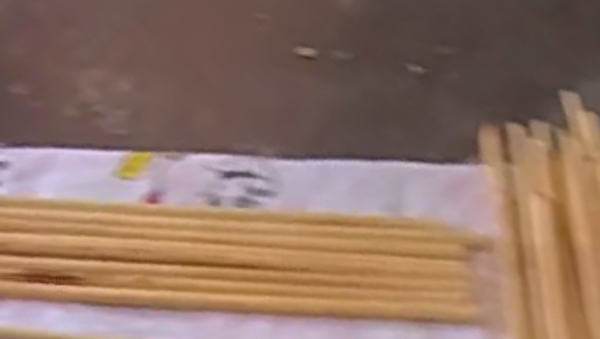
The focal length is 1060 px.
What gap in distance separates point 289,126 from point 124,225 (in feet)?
1.78

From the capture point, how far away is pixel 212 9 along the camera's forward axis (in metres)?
1.34

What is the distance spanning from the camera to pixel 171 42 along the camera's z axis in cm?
130.4

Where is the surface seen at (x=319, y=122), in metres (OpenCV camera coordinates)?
(0.023, -0.053, 1.224)

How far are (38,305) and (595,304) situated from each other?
0.33 metres

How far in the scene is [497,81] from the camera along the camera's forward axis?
126.1 cm

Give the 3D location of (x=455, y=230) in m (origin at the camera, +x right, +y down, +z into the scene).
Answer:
(0.100, 0.039, 0.682)

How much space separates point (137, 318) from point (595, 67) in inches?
31.05

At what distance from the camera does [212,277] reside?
2.173 feet

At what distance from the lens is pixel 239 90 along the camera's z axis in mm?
1246

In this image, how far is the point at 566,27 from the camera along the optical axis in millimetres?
1303

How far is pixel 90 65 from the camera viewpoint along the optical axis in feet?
4.19

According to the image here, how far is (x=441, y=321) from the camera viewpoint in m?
0.63

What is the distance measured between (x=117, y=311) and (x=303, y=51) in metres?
0.69

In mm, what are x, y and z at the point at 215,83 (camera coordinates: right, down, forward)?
(-100, -101, 1256)

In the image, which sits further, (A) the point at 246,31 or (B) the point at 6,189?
(A) the point at 246,31

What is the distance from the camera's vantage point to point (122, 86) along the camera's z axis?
4.110 feet

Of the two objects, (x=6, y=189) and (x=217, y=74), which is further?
(x=217, y=74)

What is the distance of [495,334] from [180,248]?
20.4cm

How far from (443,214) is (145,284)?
0.20 metres
